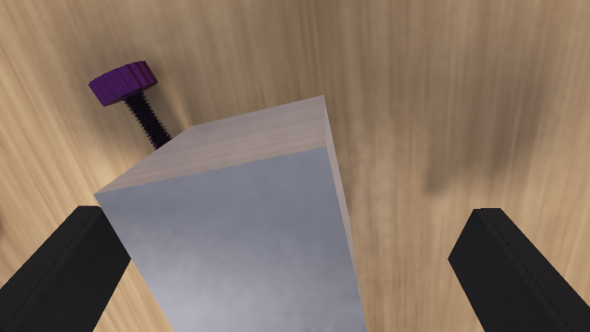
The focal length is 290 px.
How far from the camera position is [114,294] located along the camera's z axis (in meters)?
0.155

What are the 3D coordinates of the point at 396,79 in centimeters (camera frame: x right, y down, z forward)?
(3.5, -3.0, 9.9)

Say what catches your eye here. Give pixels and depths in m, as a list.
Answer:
- cube [243, 226]: 0.065 m
- bolt [129, 84]: 0.091 m

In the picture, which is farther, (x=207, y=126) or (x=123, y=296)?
(x=123, y=296)

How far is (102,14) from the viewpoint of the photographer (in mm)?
98

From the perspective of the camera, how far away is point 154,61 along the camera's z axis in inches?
4.06

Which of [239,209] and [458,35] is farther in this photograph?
[458,35]

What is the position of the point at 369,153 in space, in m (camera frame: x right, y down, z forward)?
(0.029, -0.005, 0.111)

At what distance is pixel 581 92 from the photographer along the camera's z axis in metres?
0.096

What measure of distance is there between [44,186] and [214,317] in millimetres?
109

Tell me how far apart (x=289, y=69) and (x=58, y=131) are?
98 mm

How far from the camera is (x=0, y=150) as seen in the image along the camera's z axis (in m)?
0.124

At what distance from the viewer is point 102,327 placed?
0.168 meters

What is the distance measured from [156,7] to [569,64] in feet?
0.447

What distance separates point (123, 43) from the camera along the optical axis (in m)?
0.101

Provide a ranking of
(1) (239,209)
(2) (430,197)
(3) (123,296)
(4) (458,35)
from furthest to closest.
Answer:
1. (3) (123,296)
2. (2) (430,197)
3. (4) (458,35)
4. (1) (239,209)

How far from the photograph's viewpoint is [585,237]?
0.389 feet

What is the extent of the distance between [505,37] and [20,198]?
0.674 ft
